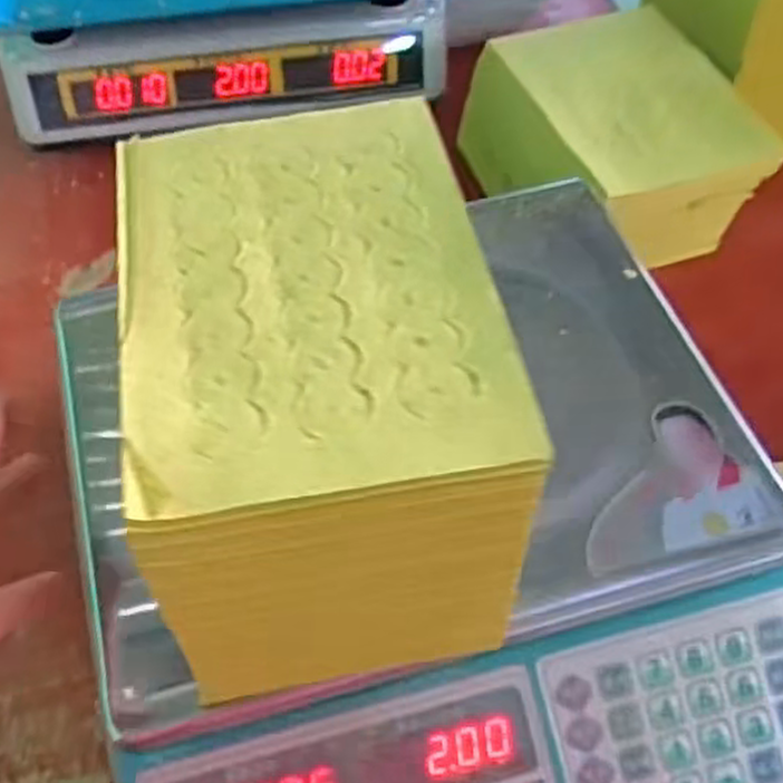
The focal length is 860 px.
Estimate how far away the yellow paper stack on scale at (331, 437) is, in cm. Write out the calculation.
Edge pixels: (335, 108), (331, 679)
Real span: about 21.4 cm
Apparent span = sqrt((335 - 331)^2 + (679 - 108)^2) = 571 px
Depth = focal length * real span / apparent span = 860 * 21.4 / 571 = 32.2 cm
